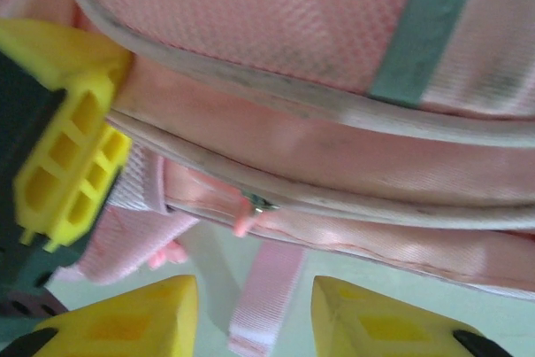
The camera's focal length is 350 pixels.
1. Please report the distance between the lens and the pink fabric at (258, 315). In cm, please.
Maybe 20.6 cm.
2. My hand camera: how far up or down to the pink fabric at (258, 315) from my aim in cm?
Around 9.8 cm down, I think.
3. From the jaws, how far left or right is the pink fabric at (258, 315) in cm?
About 0.3 cm right, I think.
